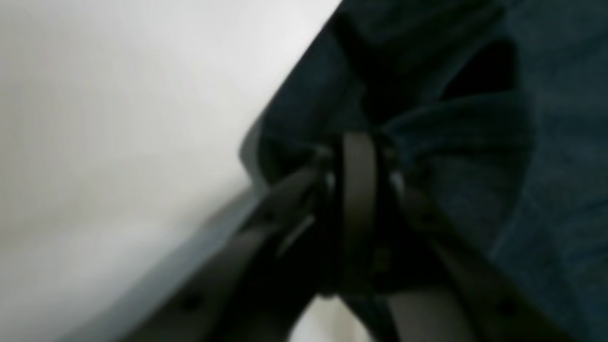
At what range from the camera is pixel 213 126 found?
0.12m

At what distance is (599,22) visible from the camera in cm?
16.3

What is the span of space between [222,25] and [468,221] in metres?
0.10

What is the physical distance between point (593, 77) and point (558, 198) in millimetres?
61

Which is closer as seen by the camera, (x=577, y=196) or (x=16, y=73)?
(x=16, y=73)

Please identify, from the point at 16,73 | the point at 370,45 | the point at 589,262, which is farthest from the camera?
the point at 589,262

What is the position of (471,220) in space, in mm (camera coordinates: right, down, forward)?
(62, 18, 136)

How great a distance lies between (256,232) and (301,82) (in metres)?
0.06

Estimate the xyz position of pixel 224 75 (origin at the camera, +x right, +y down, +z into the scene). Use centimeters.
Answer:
(-2.3, -2.8, 11.8)

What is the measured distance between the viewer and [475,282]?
0.211ft

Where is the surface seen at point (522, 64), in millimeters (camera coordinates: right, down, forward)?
(87, -43, 147)

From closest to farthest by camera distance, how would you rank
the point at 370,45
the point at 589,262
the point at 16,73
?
the point at 16,73 < the point at 370,45 < the point at 589,262

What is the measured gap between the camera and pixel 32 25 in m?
0.10

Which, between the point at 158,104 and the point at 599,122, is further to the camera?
the point at 599,122

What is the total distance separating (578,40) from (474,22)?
0.06 metres

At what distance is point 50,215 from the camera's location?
0.10 meters

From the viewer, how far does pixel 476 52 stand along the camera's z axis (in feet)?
0.46

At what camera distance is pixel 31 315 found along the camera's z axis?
0.10 m

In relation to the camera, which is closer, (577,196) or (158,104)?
(158,104)

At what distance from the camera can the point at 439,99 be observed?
133 mm

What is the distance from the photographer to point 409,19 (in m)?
0.13

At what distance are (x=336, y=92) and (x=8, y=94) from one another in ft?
0.28

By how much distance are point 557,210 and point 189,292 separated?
0.15 meters
